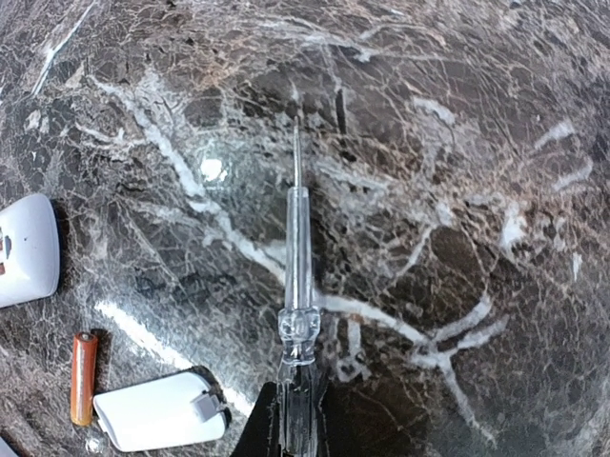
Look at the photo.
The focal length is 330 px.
Depth comparison of the point at column 20, row 237 and the point at column 56, row 85: the farther is the point at column 56, row 85.
From the lens, the point at column 122, row 332 is about 11.0 centimeters away.
Measured from the camera, the point at column 383, row 421 is 9.2 centimeters away.
The range from the camera to the point at column 302, row 110 is 10.5 centimeters.
The range from the camera to the point at column 397, row 397 is 9.2 centimeters.
By my estimate, the point at column 201, row 85 is 11.2 centimeters from the camera.
